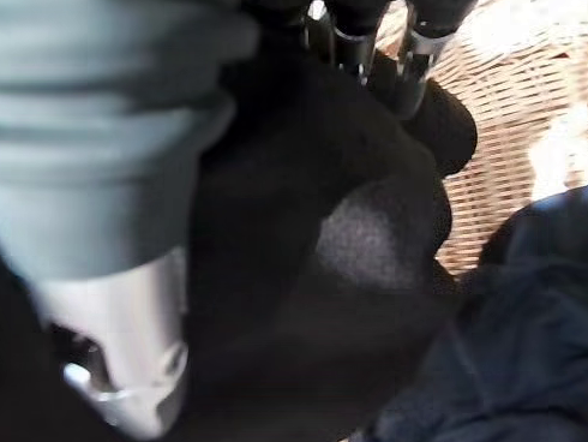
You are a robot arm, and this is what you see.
Question: Estimate depth: the surface at (547,159). (in millimeters) Tell me briefly.
Answer: 250 mm.

Question: Give me the range from the camera to the surface at (30,351). (in millimeters) Tell me briefly.
Answer: 67 mm from the camera.

Question: From where this photo was taken, how far away is the surface at (423,31)? (in millimeters) Tell me briefly.
Answer: About 100 mm.

Question: the surface at (552,179) or the surface at (401,147) nearer to camera
Tell me briefly.
Answer: That's the surface at (401,147).

Question: Tell me the distance from the viewpoint to the surface at (549,124). (in millimeters) Tell me briefly.
Answer: 251 mm from the camera.

Question: So how far away from us is the surface at (42,348) in this picture? (in millimeters) Tell me briefly.
Answer: Roughly 67 mm.

